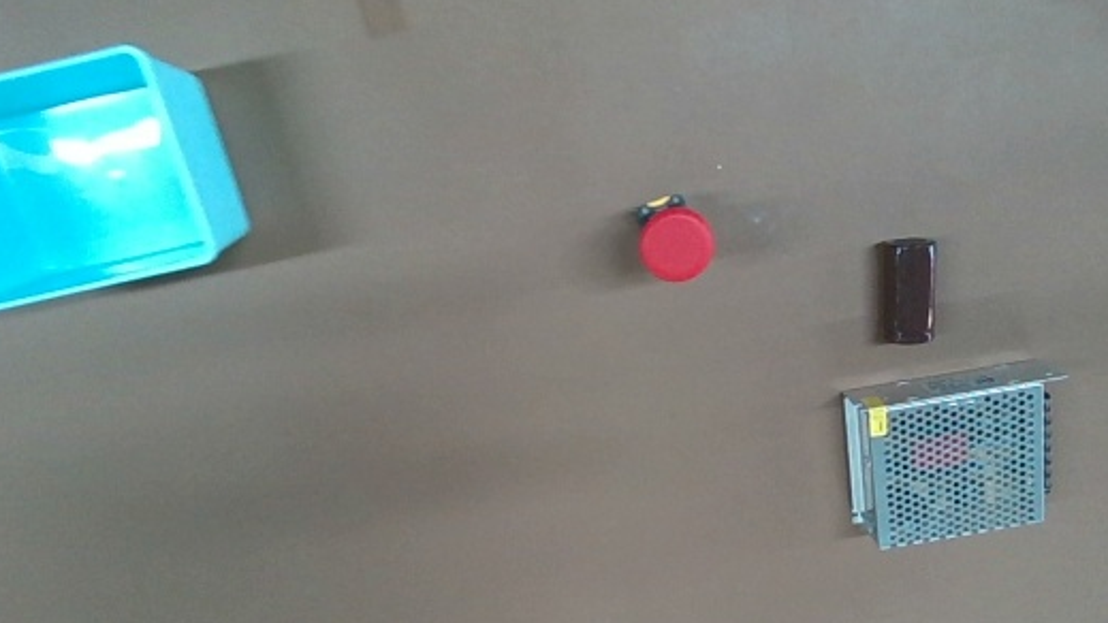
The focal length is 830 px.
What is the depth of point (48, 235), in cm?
49.7
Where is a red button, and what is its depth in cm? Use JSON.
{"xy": [675, 244], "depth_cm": 43.9}
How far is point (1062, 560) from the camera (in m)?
0.590
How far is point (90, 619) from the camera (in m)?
0.586
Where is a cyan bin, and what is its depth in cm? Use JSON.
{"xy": [71, 178], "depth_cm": 48.6}
